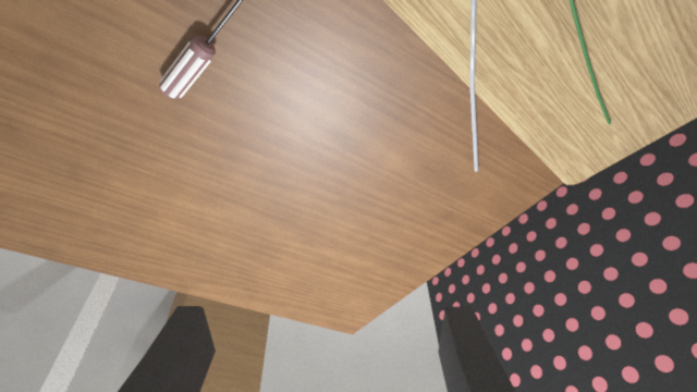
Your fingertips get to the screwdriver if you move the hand 129 mm left, 44 mm up and 245 mm forward.
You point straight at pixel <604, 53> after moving 239 mm right and 46 mm up.
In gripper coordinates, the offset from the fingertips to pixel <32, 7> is 254 mm left, 86 mm up and 251 mm forward.
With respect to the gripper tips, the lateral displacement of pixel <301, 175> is 52 mm left.
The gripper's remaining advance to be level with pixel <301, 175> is 310 mm.
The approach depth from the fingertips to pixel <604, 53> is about 276 mm.
